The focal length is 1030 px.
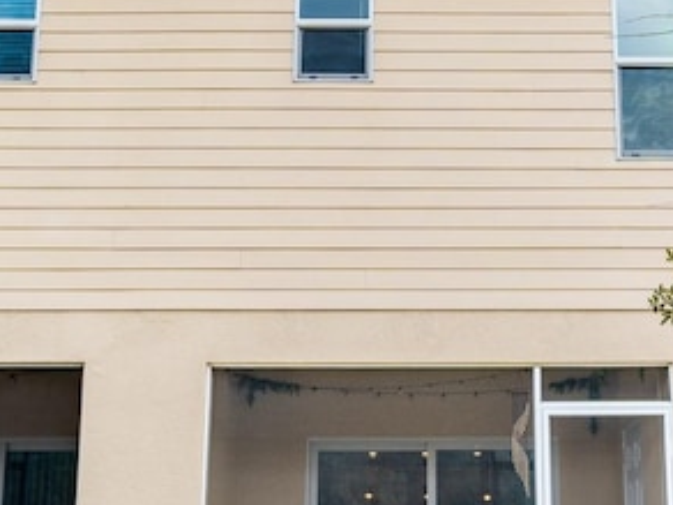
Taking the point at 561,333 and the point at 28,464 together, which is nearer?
the point at 561,333

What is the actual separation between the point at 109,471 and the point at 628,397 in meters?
3.40

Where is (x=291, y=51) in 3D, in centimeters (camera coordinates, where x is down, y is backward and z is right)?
(-137, -726, -29)

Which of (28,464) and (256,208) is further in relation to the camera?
(28,464)

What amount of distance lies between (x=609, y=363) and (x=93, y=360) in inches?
133

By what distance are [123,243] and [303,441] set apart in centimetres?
230

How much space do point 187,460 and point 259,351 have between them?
0.83 m

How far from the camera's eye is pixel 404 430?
8.10 metres

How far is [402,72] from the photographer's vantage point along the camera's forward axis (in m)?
7.16

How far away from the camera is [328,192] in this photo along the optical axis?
6978 millimetres

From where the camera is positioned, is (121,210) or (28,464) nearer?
(121,210)

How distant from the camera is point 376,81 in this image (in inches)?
282

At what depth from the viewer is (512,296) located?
6.68 meters

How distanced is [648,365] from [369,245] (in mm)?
2003

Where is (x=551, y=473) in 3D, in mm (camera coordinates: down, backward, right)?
(1459, -6595, 1422)

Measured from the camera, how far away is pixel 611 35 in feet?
23.2

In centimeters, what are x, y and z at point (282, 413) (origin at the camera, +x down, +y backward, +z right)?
(125, -794, -41)

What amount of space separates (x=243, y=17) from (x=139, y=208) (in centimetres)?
152

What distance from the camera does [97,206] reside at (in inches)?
279

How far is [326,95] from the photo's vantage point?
23.5 feet

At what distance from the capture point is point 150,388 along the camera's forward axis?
678cm
